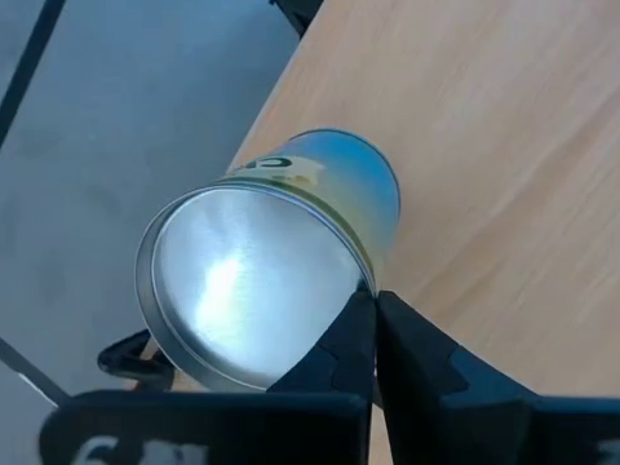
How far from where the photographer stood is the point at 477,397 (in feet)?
0.181

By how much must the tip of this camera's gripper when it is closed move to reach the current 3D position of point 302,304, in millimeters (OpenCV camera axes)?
(-18, 1, 13)

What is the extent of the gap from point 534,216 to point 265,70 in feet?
3.838

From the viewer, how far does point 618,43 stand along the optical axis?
0.181 metres

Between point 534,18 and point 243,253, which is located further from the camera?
point 534,18

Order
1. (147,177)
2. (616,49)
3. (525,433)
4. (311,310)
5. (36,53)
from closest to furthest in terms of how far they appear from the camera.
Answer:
(525,433) → (311,310) → (616,49) → (147,177) → (36,53)

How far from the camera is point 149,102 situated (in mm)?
1356

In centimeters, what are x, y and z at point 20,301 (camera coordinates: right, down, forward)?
(-105.0, 25.1, 155.9)

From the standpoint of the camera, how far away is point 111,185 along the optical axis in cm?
141.2

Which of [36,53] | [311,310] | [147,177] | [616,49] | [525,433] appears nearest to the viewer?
[525,433]

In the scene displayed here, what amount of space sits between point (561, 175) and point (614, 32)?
0.067 meters

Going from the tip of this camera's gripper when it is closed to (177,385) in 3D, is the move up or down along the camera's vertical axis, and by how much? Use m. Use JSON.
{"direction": "down", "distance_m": 0.125}

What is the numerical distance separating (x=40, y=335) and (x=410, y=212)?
1717 mm

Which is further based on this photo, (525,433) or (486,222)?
(486,222)

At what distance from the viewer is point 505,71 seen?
195mm

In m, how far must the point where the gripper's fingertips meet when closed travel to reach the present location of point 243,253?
0.040

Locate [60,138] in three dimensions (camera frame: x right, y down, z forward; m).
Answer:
(-0.846, -0.318, 1.459)

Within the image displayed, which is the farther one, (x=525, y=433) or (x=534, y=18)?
(x=534, y=18)

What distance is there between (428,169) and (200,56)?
126.4 cm

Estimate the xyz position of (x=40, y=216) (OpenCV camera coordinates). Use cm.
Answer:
(-94.0, -5.6, 150.4)

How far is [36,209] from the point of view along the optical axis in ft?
4.947

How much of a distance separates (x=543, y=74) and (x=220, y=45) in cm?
125.1

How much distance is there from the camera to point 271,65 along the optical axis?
1233 mm

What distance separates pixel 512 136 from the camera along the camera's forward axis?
0.642ft

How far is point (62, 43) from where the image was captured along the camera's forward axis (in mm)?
1432

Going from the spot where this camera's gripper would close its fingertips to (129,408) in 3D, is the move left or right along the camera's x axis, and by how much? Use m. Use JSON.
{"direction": "left", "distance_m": 0.031}

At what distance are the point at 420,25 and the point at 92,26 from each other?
5.012ft
